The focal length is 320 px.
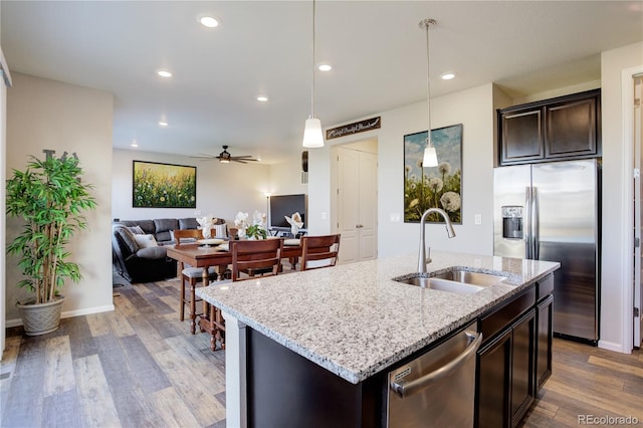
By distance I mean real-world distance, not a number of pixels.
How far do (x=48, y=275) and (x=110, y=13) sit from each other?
8.35 ft

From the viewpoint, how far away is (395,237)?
441 cm

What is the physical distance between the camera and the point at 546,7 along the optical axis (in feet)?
7.17

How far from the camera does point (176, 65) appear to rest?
3.05 m

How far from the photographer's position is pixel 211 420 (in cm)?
185

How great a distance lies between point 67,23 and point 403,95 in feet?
10.8

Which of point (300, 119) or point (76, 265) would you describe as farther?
point (300, 119)

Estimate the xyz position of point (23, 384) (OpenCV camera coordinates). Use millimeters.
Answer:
(-2058, 1176, 2182)

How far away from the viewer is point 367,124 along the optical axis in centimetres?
473

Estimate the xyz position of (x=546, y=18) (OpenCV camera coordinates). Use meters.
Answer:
(1.65, -1.43, 2.31)

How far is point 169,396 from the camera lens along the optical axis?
2066 mm

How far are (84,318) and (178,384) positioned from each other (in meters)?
2.03

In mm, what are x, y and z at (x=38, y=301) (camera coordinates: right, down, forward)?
(-2769, 861, 3092)

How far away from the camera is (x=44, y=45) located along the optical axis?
8.87 feet

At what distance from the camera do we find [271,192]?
9758mm

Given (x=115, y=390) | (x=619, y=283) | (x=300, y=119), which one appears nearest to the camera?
(x=115, y=390)

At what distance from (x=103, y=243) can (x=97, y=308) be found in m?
0.76

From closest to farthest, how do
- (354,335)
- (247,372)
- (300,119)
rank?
(354,335)
(247,372)
(300,119)

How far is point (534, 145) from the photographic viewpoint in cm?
332

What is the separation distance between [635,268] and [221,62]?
13.7 feet

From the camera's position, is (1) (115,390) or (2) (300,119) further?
(2) (300,119)

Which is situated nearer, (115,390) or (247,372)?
(247,372)

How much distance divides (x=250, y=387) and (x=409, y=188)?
11.4 ft
